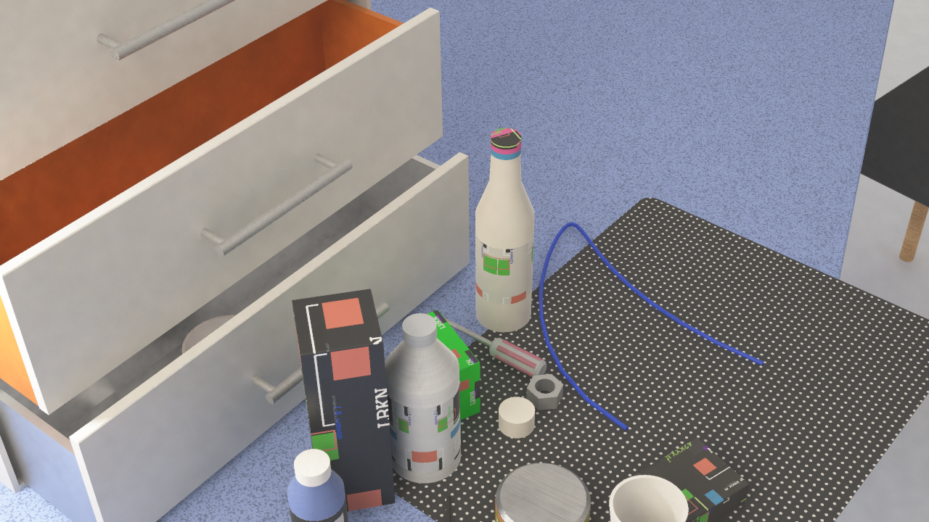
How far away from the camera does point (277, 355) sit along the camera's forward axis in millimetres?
1142

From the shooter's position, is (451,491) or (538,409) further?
(538,409)

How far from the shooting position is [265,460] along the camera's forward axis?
45.64 inches

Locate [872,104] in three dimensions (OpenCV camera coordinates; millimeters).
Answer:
(551, -212, 1629)

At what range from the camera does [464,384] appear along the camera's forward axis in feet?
3.821

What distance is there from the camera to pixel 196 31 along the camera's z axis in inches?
41.88

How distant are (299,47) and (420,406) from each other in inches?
17.33

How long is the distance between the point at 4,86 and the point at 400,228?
42.6 cm

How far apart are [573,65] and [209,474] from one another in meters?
0.849

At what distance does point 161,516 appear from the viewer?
1.098m

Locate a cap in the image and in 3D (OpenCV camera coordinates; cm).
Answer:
(516, 417), at (5.0, 15.1, 116.8)

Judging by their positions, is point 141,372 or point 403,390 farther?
point 141,372

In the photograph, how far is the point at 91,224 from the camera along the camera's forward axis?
93.5cm

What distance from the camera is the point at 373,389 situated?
1.015m

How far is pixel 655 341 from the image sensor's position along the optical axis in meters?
1.277

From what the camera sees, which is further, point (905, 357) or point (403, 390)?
point (905, 357)

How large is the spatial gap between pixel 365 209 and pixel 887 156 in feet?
2.981

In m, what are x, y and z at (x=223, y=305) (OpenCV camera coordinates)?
(-0.259, 0.048, 1.302)
